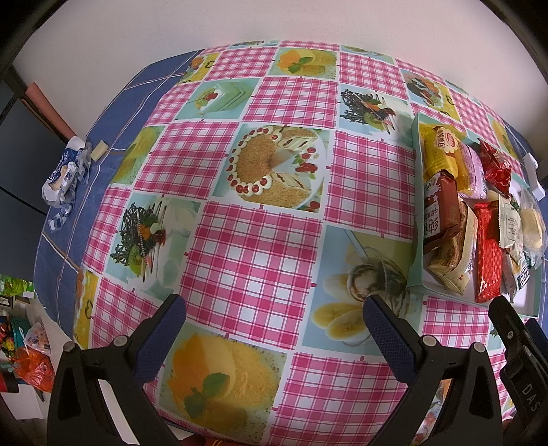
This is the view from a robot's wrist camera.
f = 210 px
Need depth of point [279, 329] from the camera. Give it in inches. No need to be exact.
Looking through the camera, point [279, 329] is about 7 in away.
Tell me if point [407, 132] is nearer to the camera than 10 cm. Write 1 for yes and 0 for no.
0
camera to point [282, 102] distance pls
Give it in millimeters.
From the viewpoint of this photo, point [282, 102] is 253 mm away.
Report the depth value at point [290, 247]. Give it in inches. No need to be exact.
From where the picture was taken, point [290, 247] is about 8 in away.
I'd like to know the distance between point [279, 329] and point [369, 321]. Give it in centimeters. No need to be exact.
From point [279, 329] to point [369, 321] it is 9 cm.
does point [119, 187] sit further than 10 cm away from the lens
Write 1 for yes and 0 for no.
1
